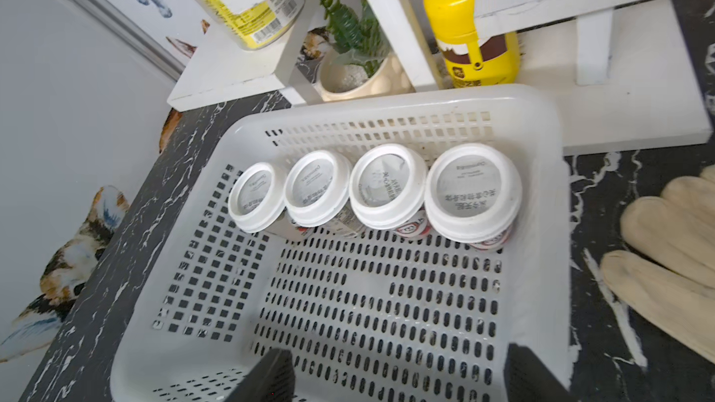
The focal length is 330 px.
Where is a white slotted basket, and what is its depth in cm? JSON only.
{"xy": [395, 317], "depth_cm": 30.4}
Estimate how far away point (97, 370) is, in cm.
45.0
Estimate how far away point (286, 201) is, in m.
0.31
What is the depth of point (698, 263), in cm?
23.0
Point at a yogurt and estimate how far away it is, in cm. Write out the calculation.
Position in the image: (389, 175)
Opposite edges: (385, 144), (390, 230)
Apparent size = √((390 - 385)² + (230 - 144)²) = 86 px
True size ≈ 7.1 cm
Distance from the camera = focal length × true size / apparent size = 330 × 7.1 / 86 = 27.2 cm
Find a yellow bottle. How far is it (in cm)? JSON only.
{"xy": [481, 60], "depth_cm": 31.2}
